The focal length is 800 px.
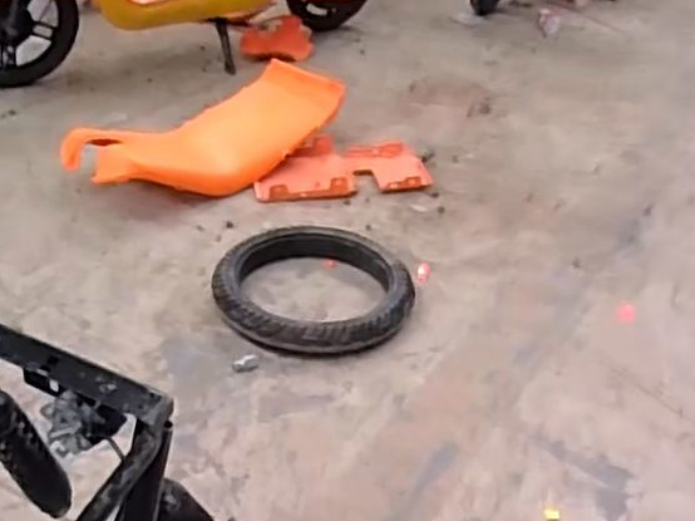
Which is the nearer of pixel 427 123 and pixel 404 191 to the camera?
pixel 404 191

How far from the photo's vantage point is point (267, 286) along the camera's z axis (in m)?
1.53

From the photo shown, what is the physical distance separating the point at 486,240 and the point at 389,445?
66.0 cm

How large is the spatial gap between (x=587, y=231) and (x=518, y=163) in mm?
338

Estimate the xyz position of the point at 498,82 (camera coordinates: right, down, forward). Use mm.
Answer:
(470, -554, 2542)

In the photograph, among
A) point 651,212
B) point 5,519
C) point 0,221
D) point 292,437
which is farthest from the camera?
point 651,212

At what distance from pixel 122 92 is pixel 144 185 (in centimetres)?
66.4

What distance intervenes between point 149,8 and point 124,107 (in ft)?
0.94

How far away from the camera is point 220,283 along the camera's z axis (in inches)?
56.92

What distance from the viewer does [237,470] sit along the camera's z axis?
3.803ft

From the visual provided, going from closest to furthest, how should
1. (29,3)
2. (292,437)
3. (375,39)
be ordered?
(292,437)
(29,3)
(375,39)

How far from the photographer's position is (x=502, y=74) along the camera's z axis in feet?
8.52

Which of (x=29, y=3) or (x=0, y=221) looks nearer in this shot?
(x=0, y=221)

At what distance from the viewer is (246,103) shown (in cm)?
189.7

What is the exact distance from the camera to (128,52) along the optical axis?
2.49m

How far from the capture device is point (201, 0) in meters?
2.51

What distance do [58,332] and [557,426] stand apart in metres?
0.84

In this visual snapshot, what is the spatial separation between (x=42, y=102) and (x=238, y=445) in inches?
54.02

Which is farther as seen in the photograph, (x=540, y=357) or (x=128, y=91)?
(x=128, y=91)

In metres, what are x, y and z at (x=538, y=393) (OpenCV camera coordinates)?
(0.317, 0.221, 1.339)

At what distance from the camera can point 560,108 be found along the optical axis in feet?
7.91

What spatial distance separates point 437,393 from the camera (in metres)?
1.32

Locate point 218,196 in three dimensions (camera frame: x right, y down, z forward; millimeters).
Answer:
(-289, -143, 1796)
